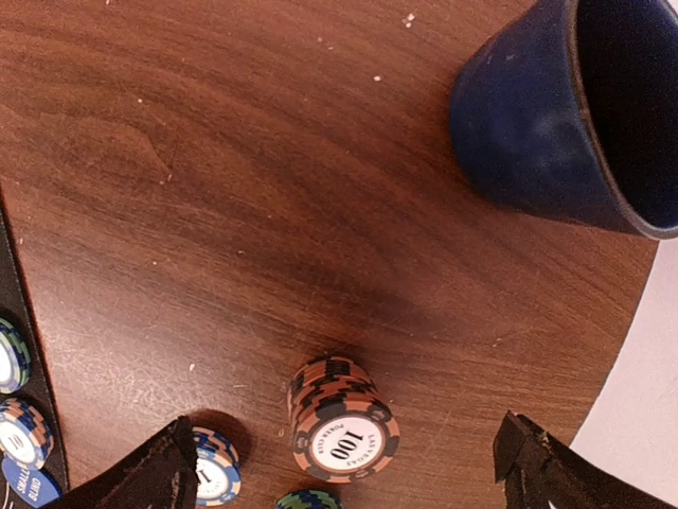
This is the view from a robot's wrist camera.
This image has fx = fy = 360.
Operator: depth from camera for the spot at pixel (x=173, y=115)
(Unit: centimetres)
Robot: 13.1 centimetres
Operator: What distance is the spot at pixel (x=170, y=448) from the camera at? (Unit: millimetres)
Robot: 76 millimetres
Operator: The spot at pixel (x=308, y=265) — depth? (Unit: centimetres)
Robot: 14.9 centimetres
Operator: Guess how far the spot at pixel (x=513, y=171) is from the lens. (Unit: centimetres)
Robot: 11.0 centimetres
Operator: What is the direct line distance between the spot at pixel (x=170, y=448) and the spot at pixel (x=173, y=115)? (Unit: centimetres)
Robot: 12.4 centimetres
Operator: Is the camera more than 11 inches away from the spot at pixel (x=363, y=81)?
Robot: no
